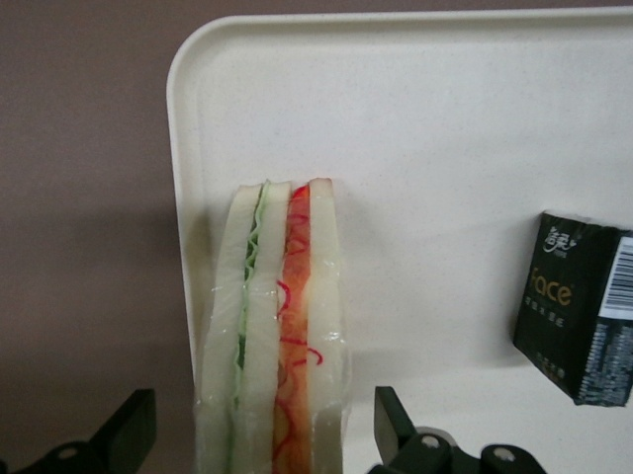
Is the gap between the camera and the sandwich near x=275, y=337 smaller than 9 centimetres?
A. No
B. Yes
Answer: A. No
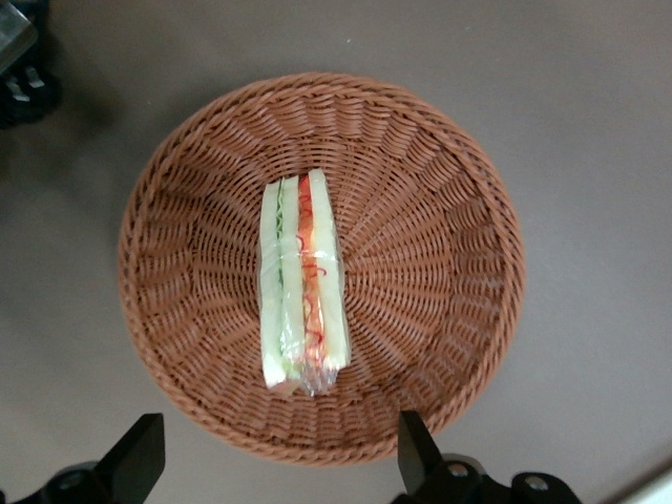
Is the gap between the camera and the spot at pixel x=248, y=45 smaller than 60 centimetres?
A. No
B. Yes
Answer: B. Yes
